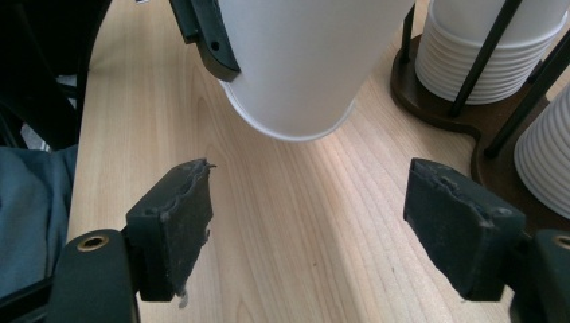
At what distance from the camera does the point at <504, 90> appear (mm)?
199 mm
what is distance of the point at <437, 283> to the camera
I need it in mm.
168 mm
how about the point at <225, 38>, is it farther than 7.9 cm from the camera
yep
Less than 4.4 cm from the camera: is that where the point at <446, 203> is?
nope
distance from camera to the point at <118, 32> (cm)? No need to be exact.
37 cm
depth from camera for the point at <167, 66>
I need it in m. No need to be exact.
0.32 m
